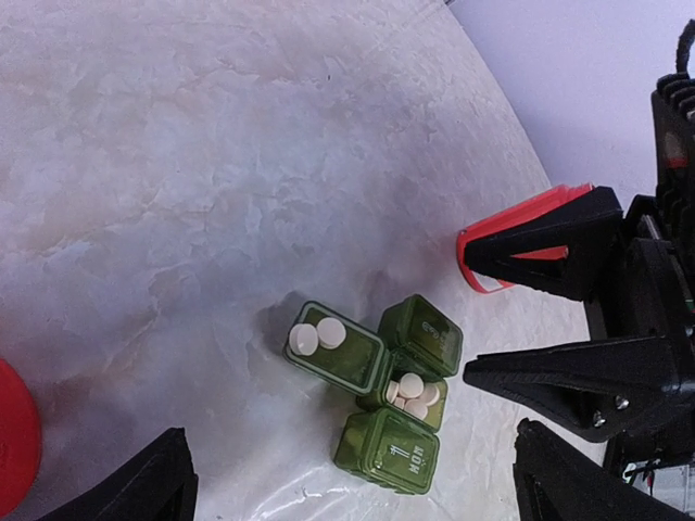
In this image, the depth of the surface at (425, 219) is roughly 9.8 in.
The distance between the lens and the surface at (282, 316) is 6.2 in.
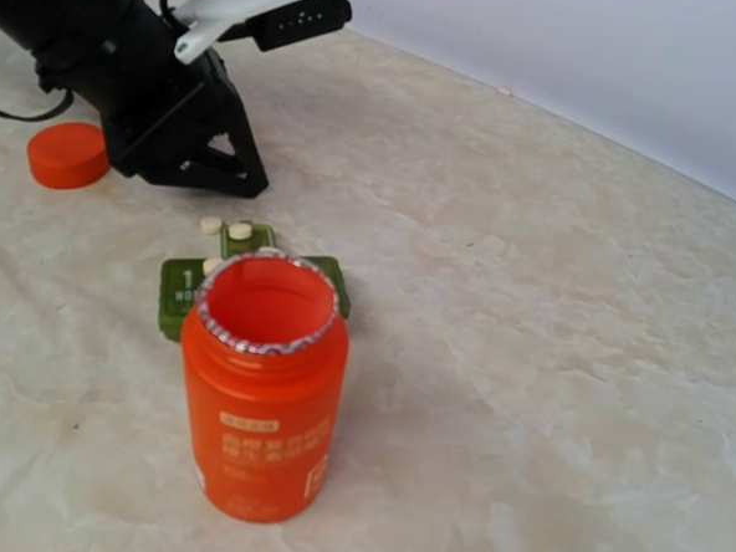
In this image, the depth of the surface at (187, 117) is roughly 11.5 in.
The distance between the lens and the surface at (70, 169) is 14.2 in.
